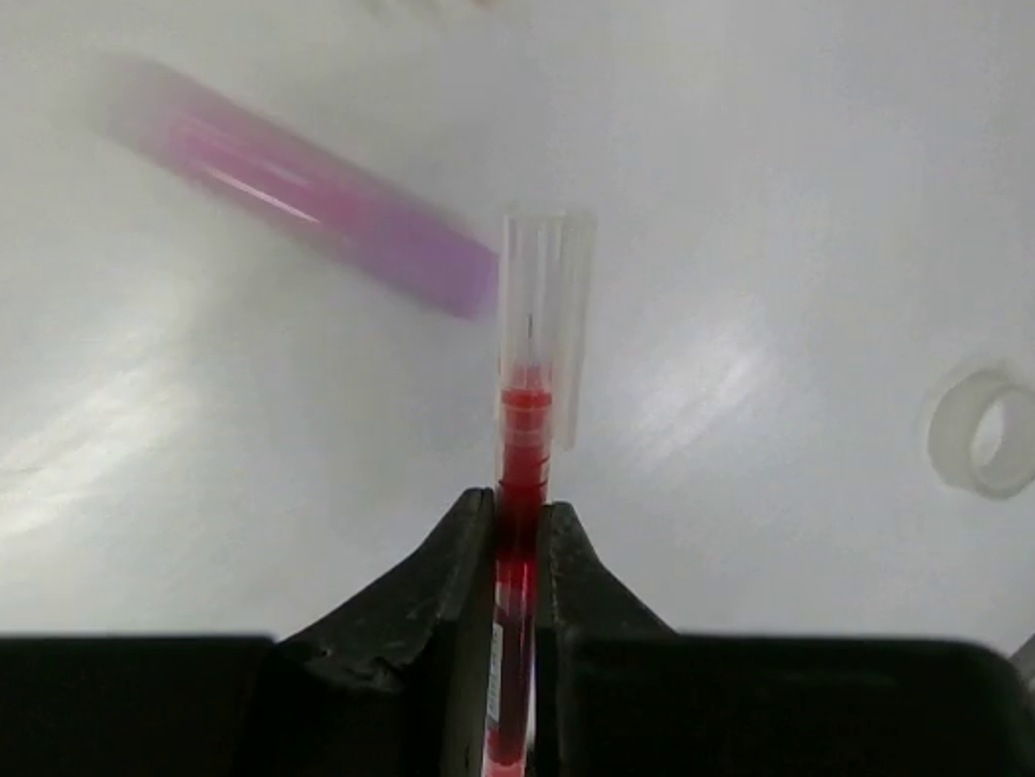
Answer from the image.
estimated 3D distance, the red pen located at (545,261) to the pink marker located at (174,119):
11.2 cm
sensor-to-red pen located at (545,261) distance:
24.8 cm
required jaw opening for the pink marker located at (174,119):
2.3 cm
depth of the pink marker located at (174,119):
20.8 cm
